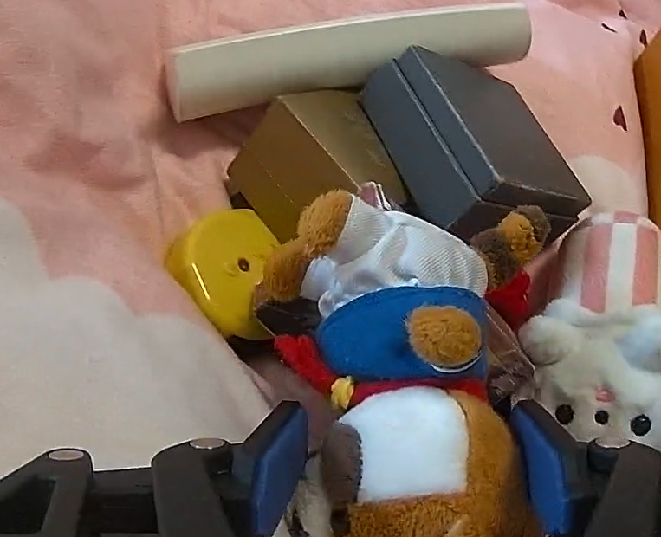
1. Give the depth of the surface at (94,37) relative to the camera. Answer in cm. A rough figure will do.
22 centimetres.
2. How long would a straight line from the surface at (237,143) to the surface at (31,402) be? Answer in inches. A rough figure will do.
6 inches.
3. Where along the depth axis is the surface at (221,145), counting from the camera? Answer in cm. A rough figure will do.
26 centimetres.
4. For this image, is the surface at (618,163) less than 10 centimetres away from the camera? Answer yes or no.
No.
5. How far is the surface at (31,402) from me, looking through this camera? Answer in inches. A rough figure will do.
5 inches.
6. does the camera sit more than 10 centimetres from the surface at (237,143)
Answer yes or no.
Yes.
